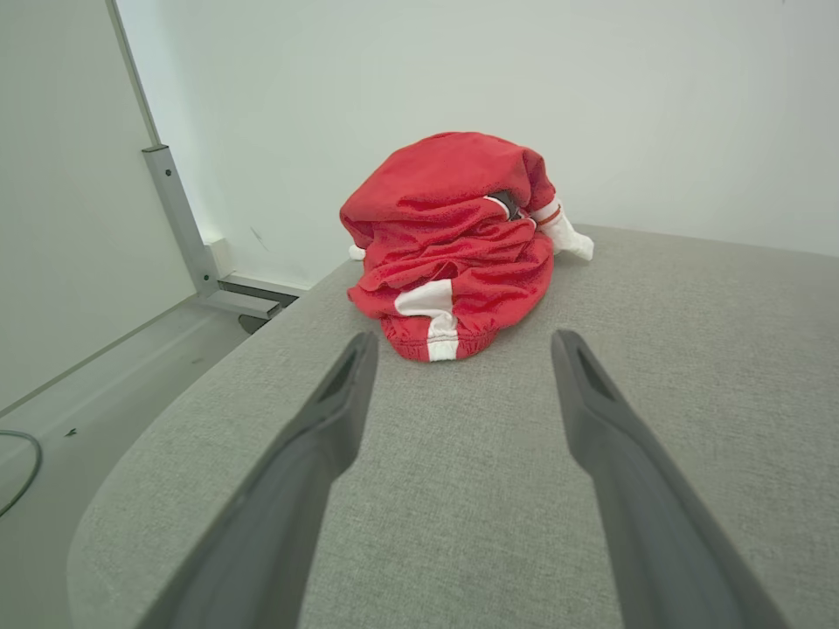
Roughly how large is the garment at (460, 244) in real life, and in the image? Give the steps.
Actual span ≈ 15.8 cm
Opposite edges: (386, 160), (523, 317)
Apparent span = √((523 - 386)² + (317 - 160)²) = 208 px
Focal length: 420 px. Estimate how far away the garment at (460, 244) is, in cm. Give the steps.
Depth = focal length · actual span / apparent span = 420 · 15.8 / 208 = 31.9 cm
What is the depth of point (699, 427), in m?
0.236
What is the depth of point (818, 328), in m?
0.300
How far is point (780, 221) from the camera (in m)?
0.582
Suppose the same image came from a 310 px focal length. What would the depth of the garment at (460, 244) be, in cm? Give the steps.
Depth = focal length · actual span / apparent span = 310 · 15.8 / 208 = 23.5 cm
